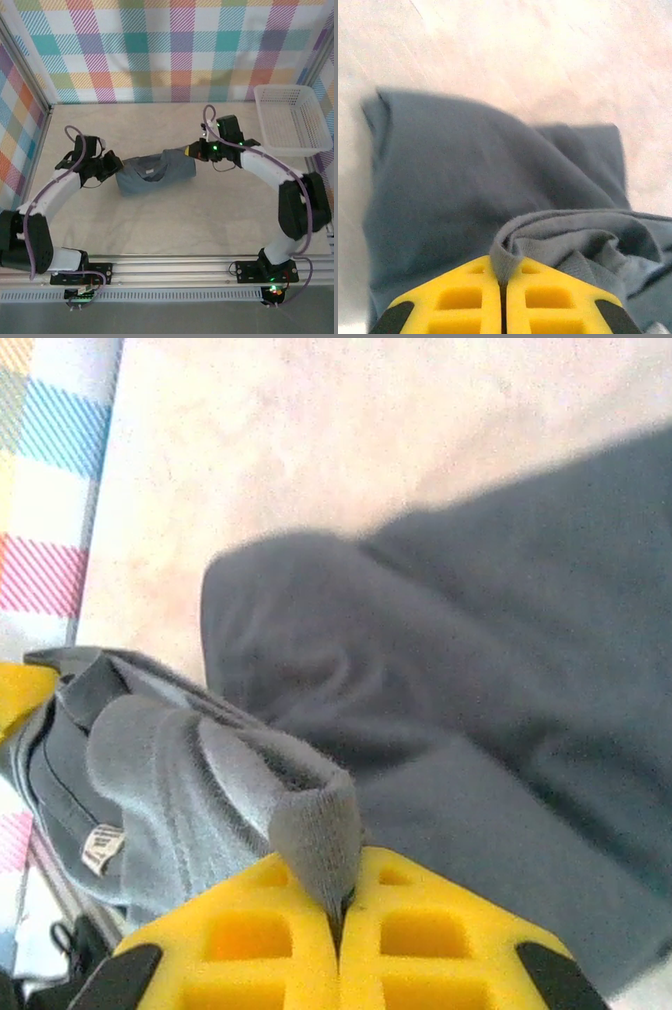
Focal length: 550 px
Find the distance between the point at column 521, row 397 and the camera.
23.8 centimeters

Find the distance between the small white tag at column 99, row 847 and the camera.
21.8 centimeters

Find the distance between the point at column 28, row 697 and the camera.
26.3 centimeters

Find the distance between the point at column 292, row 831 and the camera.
7.9 centimeters

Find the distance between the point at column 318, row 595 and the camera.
29.9 centimeters

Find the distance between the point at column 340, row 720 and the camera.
27.1 centimeters

